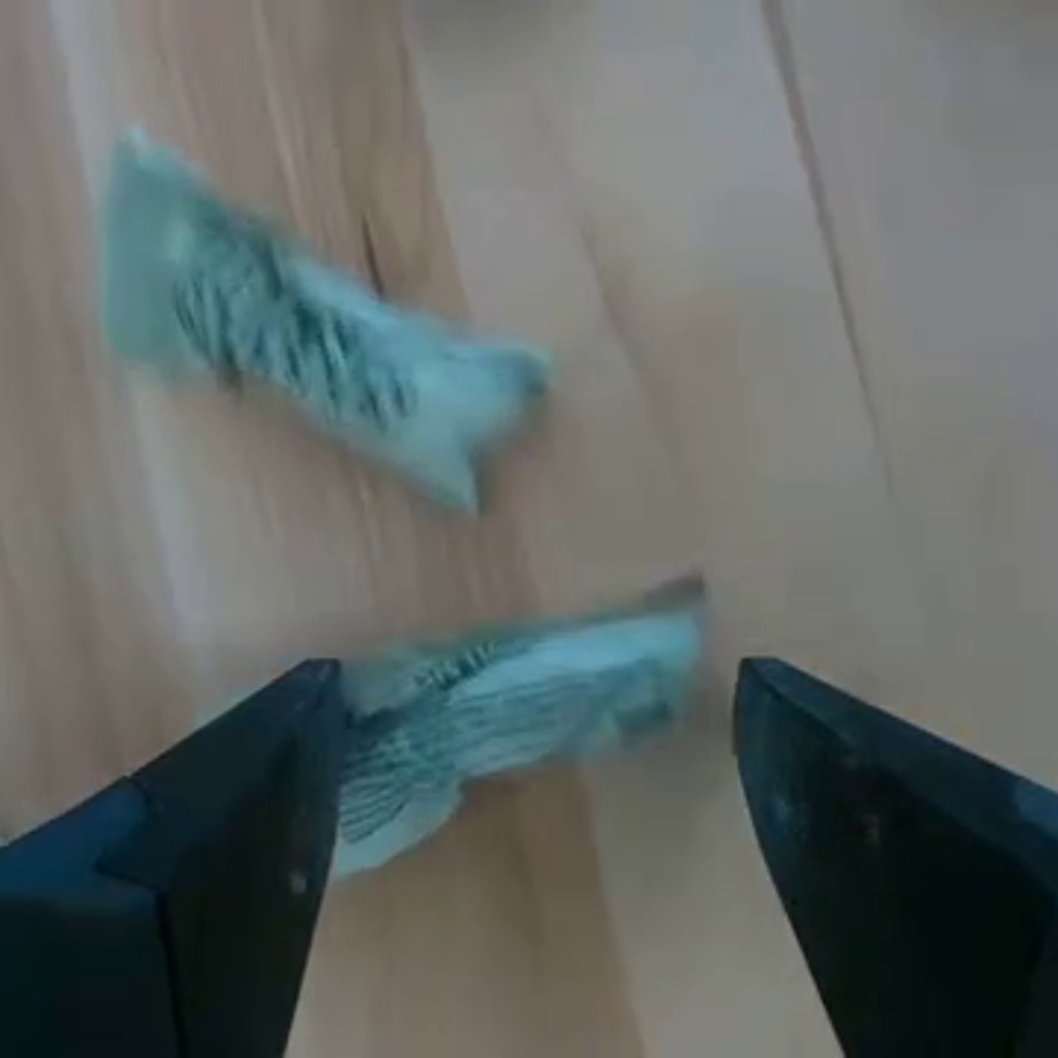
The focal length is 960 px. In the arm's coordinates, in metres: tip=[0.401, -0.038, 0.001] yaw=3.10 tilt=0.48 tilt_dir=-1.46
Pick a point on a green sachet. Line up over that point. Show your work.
Green sachet: pixel (224, 307)
Where the gripper would land: (549, 705)
Offset right in the picture: about -0.037 m
Offset up in the picture: about 0.047 m
Picture right, in the arm's axes = (cos(yaw), sin(yaw)) = (cos(3.10), sin(3.10)) = (-0.999, 0.042)
Picture up, in the arm's axes = (-sin(yaw), cos(yaw)) = (-0.042, -0.999)
Move = offset right * picture right + offset up * picture up = -0.037 * (-0.999, 0.042) + 0.047 * (-0.042, -0.999) = (0.035, -0.049) m
Goal = tip + move = (0.401, -0.038) + (0.035, -0.049) = (0.436, -0.087) m
Length of the move = sqrt(0.035^2 + (-0.049)^2) = 0.060 m
Already lined up (within 0.02 m)? 0.060 >= 0.02, so no
